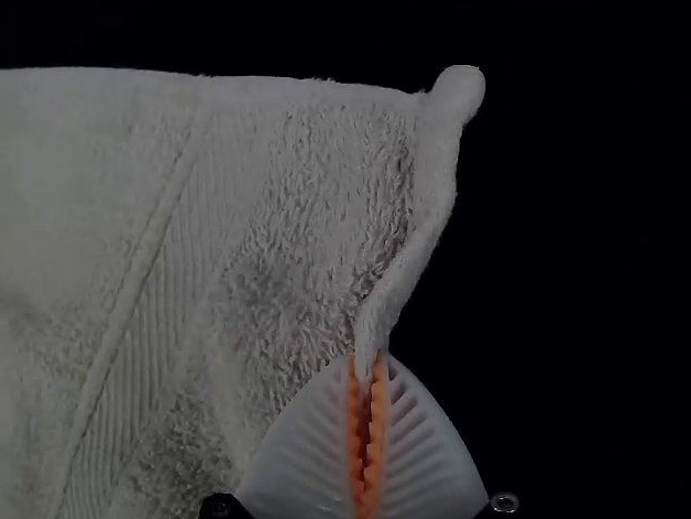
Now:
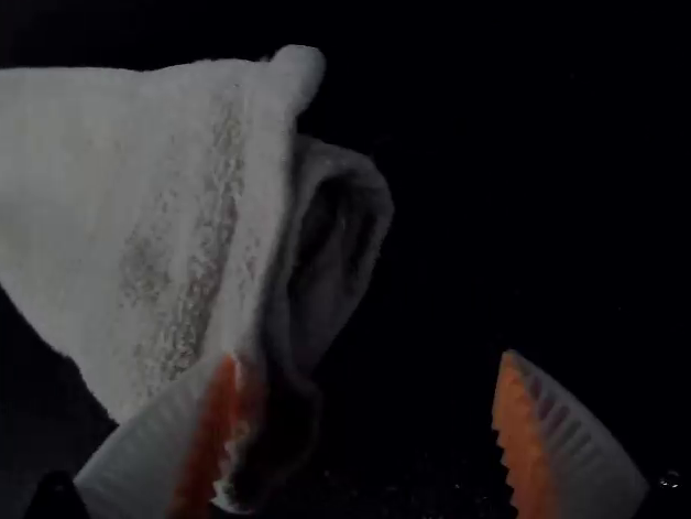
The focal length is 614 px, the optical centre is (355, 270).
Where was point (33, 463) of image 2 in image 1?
out of view
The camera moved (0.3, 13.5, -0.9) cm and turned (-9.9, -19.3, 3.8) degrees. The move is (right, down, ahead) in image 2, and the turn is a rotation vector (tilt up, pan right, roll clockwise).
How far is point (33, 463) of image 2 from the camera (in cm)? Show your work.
Same point in image 1: out of view, so can't triangulate
Estimated depth ≈ 26.4 cm
